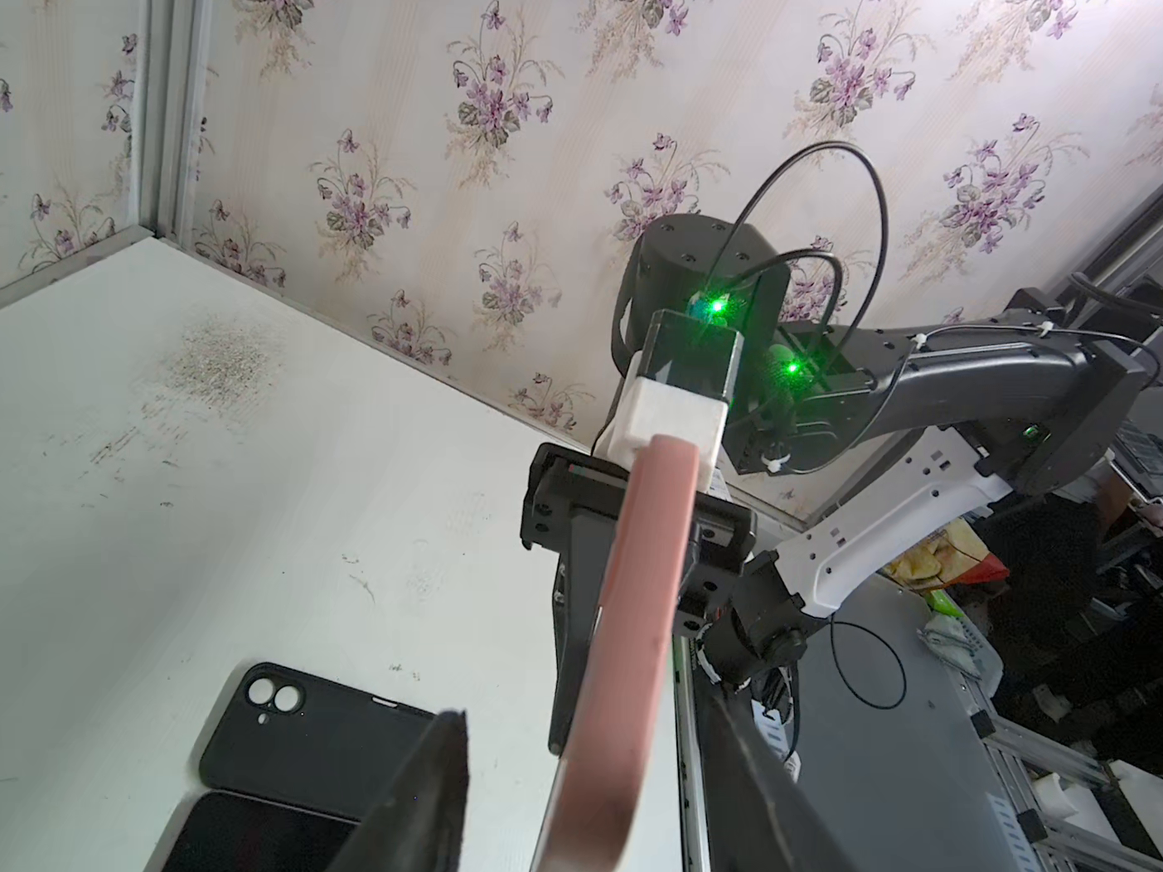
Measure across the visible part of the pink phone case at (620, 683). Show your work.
Real span ≈ 1.1 cm
Endpoints: (584, 674), (660, 693)
Span in pixels = √((660 − 584)² + (693 − 674)²) = 78 px
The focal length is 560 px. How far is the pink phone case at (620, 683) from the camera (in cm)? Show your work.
Distance = focal length × real span / span in pixels = 560 × 1.1 / 78 = 7.9 cm
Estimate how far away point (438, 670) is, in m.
0.468
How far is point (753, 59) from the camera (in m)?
0.602
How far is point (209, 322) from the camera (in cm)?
60.1
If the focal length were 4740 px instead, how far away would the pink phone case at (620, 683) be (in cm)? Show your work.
Distance = focal length × real span / span in pixels = 4740 × 1.1 / 78 = 66.8 cm
